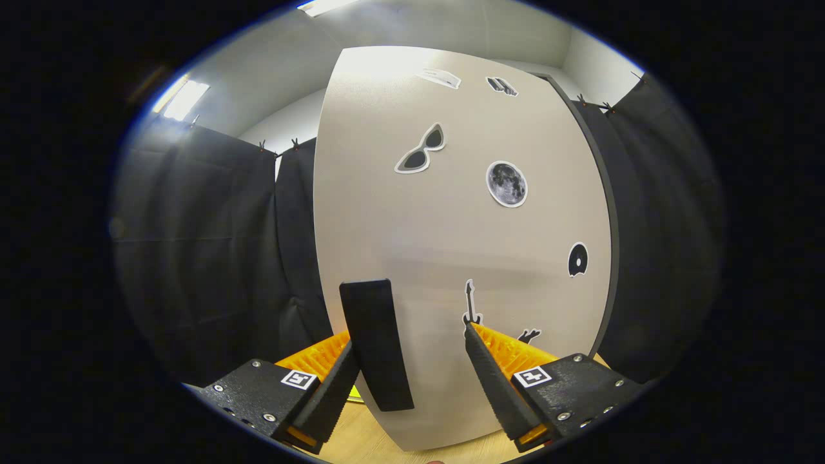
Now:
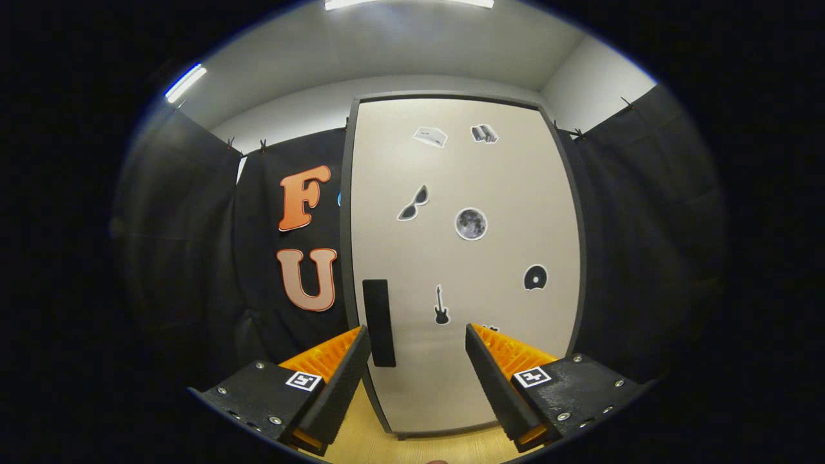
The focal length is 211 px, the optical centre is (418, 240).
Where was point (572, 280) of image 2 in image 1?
[602, 267]
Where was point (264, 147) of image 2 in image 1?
[297, 145]
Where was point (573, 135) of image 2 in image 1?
[603, 108]
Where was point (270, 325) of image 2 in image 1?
[314, 311]
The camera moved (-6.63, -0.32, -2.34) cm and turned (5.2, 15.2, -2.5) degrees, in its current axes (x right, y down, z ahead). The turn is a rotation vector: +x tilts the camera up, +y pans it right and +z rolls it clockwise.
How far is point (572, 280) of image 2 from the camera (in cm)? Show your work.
Match in image 1: (602, 267)
Lens distortion: too large to triangulate
Depth ≈ 25.5 cm
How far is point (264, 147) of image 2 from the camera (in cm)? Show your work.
Match in image 1: (297, 145)
Lens distortion: too large to triangulate
Depth ≈ 83.9 cm
